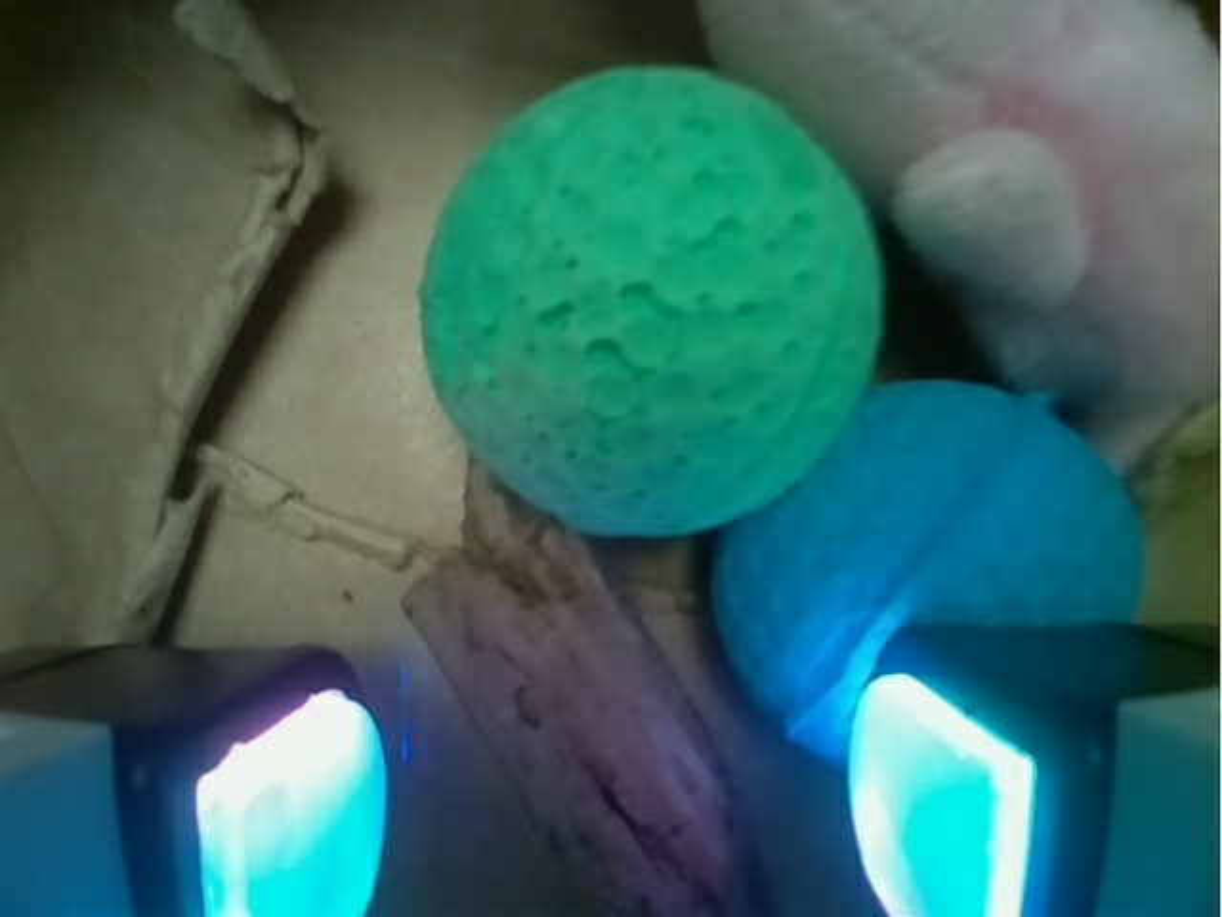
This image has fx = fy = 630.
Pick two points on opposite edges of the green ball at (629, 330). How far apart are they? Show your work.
Real size: about 3.6 cm
Edges: (505, 483), (796, 126)
Size in pixels = sqrt((796 - 505)^2 + (483 - 126)^2) = 461 px
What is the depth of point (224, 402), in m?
0.074
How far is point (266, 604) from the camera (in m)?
0.073
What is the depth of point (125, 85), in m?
0.070
